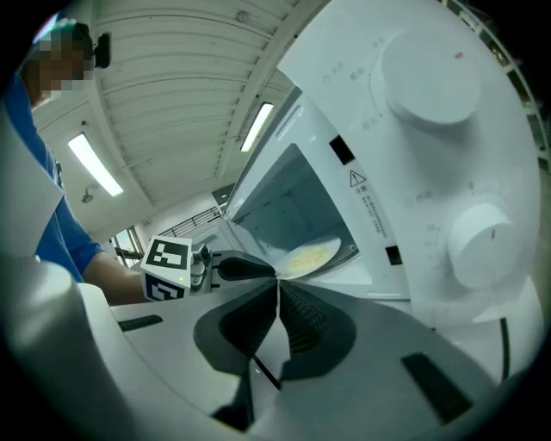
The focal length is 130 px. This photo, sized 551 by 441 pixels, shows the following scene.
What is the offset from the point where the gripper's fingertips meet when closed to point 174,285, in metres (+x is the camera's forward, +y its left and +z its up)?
(0.008, 0.107, -0.022)

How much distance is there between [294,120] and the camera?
0.102 metres

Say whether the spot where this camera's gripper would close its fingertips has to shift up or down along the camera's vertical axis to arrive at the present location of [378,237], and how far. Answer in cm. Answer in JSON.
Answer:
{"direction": "up", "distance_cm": 3.7}

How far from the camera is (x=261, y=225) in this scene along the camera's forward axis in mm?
396

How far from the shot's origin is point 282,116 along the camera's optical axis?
10.7 cm

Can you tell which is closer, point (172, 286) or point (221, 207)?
point (172, 286)

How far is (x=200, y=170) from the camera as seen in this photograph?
2.877m

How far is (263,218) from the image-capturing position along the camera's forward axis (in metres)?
0.400

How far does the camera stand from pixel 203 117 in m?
1.616

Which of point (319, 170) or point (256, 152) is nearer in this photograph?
point (319, 170)

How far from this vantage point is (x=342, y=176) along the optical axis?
0.324 feet

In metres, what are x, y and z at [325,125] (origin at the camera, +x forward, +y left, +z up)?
(0.087, -0.039, 0.074)

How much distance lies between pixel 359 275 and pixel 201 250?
8.85 inches

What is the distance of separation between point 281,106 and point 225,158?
10.642ft

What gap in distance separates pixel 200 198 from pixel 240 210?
416.1cm

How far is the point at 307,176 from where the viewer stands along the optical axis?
0.401 metres

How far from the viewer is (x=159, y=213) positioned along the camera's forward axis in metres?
3.124

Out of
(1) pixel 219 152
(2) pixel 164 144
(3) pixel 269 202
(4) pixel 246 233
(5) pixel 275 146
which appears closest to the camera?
(5) pixel 275 146

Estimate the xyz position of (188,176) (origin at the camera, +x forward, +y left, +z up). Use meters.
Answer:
(2.733, 2.150, 1.040)

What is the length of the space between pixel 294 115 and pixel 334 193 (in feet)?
0.261

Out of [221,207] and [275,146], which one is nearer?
[275,146]

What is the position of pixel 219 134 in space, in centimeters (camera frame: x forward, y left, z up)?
(218.3, 112.9, 165.7)

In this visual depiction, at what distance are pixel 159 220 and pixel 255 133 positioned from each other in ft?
11.820

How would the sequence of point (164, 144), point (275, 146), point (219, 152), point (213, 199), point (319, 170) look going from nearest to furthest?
1. point (319, 170)
2. point (275, 146)
3. point (164, 144)
4. point (219, 152)
5. point (213, 199)

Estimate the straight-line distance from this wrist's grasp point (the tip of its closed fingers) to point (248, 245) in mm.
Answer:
249

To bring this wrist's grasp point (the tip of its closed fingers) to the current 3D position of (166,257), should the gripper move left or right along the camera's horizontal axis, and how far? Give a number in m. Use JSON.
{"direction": "left", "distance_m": 0.131}

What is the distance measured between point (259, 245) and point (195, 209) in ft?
13.355
